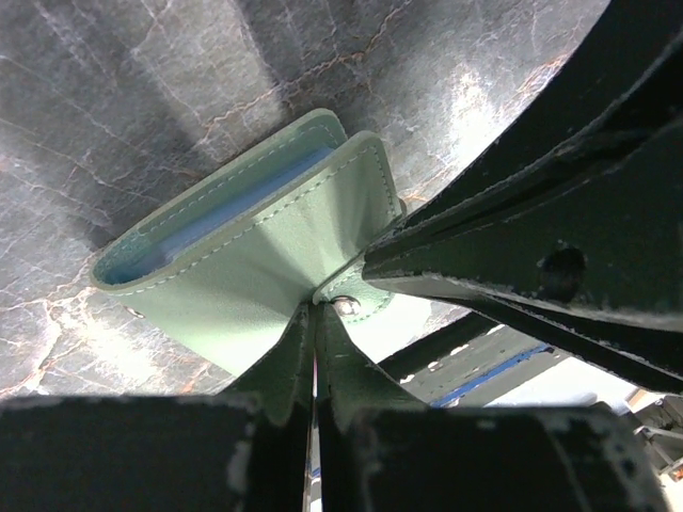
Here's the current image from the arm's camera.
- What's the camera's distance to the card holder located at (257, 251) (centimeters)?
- 12 centimeters
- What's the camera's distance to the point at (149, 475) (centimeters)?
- 3 centimeters
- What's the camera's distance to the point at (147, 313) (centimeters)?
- 12 centimeters
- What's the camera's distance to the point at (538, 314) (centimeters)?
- 10 centimeters
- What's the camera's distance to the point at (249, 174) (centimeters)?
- 12 centimeters
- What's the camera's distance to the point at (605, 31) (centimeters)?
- 6 centimeters
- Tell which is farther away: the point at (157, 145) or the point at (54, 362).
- the point at (54, 362)
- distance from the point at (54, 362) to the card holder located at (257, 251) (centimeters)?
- 8 centimeters
